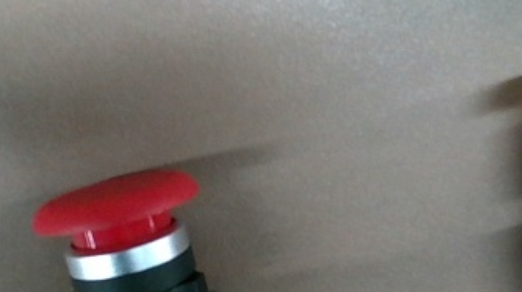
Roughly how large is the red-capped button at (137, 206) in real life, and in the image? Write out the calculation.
True size: about 3.5 cm
Edges: (51, 236), (197, 187)
Size in the image = sqrt((197 - 51)^2 + (236 - 187)^2) = 154 px
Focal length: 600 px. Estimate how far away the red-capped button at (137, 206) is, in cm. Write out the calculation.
Depth = focal length * true size / size in the image = 600 * 3.5 / 154 = 13.6 cm
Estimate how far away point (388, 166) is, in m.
0.154
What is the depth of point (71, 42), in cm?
14.5
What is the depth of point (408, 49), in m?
0.145
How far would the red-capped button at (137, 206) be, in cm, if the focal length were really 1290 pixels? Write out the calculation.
Depth = focal length * true size / size in the image = 1290 * 3.5 / 154 = 29.3 cm
